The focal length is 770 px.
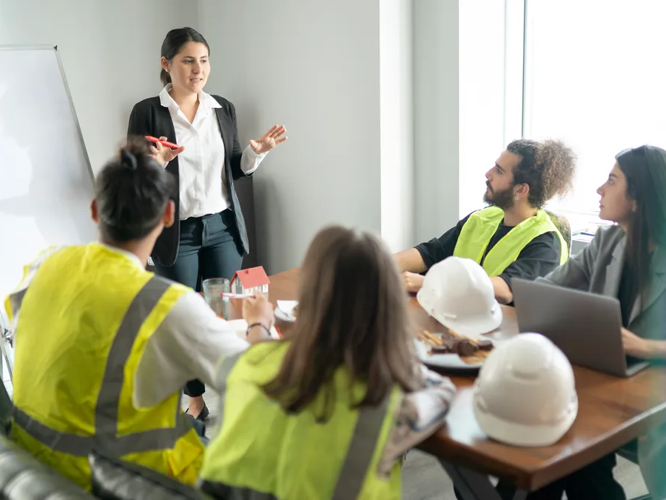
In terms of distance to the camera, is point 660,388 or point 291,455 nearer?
point 291,455

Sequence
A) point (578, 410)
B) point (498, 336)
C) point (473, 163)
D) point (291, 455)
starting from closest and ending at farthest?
point (291, 455) → point (578, 410) → point (498, 336) → point (473, 163)

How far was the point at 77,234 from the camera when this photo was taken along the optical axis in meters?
3.12

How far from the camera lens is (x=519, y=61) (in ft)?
11.6

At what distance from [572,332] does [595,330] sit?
0.07 m

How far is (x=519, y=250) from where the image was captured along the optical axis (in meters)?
2.52

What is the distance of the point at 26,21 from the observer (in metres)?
3.45

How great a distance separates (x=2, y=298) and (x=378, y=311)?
2.03 m

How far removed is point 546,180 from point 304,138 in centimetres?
147

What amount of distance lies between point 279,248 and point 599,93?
5.75 ft

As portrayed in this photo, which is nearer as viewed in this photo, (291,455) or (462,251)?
(291,455)

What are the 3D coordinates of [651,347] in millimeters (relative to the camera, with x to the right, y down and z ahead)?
(713, 217, 1695)

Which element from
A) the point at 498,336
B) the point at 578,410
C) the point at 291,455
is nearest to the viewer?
the point at 291,455

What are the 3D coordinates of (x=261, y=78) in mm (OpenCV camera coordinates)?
(-358, -858, 3886)

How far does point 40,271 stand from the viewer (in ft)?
5.10

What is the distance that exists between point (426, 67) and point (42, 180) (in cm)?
169

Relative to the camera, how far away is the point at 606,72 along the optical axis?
326cm

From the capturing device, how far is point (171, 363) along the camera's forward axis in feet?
4.86

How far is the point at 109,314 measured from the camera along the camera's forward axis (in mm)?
1453

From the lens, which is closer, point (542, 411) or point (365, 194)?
point (542, 411)

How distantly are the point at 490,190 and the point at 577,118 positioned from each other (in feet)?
3.23

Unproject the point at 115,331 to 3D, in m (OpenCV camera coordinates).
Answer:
(-0.40, 0.15, 1.45)

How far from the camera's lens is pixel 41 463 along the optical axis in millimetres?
1343
